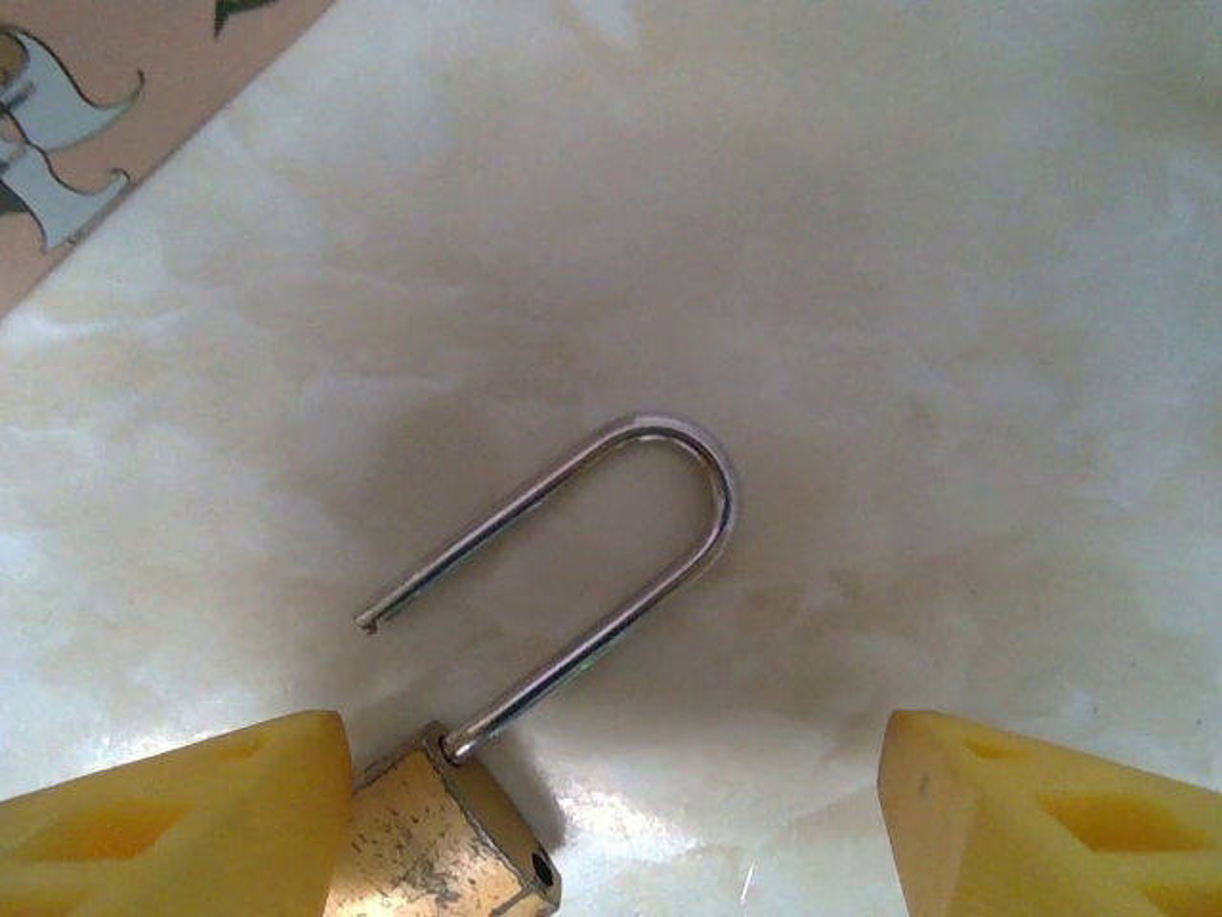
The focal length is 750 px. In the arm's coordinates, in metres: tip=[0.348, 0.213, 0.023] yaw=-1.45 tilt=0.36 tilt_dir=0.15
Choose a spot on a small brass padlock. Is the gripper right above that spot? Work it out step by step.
Small brass padlock: at (440, 839)
Where the gripper would land: (616, 702)
Offset right in the picture ≈ -0.023 m
Offset up in the picture ≈ -0.013 m
Picture right, in the arm's axes = (cos(yaw), sin(yaw)) = (cos(-1.45), sin(-1.45)) = (0.121, -0.993)
Picture up, in the arm's axes = (-sin(yaw), cos(yaw)) = (0.993, 0.121)
Move = offset right × picture right + offset up × picture up = -0.023 × (0.121, -0.993) + (-0.013) × (0.993, 0.121) = (-0.016, 0.021) m
Target = tip + move = (0.348, 0.213) + (-0.016, 0.021) = (0.332, 0.234) m
Length of the move = √((-0.016)² + 0.021²) = 0.026 m
Lined up (within 0.02 m)? 0.026 ≥ 0.02, so no
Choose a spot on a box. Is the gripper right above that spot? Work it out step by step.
Box: at (69, 142)
Where the gripper would land: (616, 702)
Offset right in the picture ≈ -0.061 m
Offset up in the picture ≈ 0.072 m
Picture right, in the arm's axes = (cos(yaw), sin(yaw)) = (cos(-1.45), sin(-1.45)) = (0.121, -0.993)
Picture up, in the arm's axes = (-sin(yaw), cos(yaw)) = (0.993, 0.121)
Move = offset right × picture right + offset up × picture up = -0.061 × (0.121, -0.993) + 0.072 × (0.993, 0.121) = (0.064, 0.069) m
Target = tip + move = (0.348, 0.213) + (0.064, 0.069) = (0.412, 0.282) m
Length of the move = √(0.064² + 0.069²) = 0.094 m
Lined up (within 0.02 m)? 0.094 ≥ 0.02, so no
